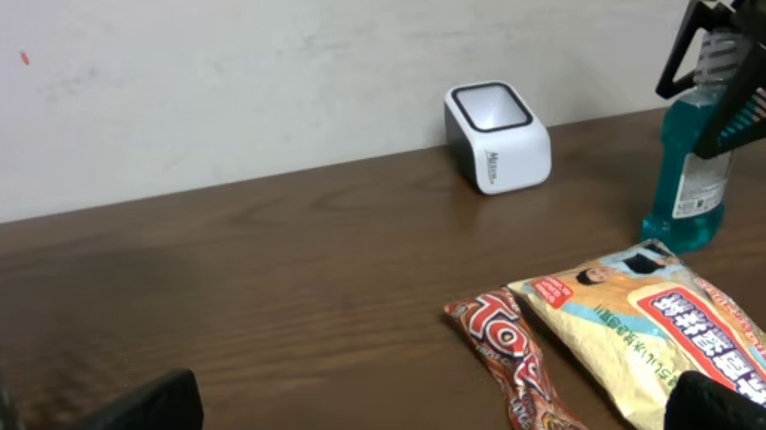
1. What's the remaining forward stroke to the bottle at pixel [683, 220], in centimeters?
29 centimeters more.
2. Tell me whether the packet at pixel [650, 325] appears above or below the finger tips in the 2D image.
The packet at pixel [650, 325] appears above the finger tips in the 2D image.
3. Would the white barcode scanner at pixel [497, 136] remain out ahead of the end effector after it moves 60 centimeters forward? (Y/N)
N.
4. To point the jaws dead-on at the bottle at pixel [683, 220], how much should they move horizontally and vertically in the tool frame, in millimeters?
Shift 208 millimeters right and 97 millimeters down.
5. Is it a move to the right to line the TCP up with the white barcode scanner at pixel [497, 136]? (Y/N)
Y.
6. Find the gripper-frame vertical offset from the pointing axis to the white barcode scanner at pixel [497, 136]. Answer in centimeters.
Move 6 centimeters down.
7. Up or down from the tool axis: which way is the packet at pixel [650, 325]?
It's down.
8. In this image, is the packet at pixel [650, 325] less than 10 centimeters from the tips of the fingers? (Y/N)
N.
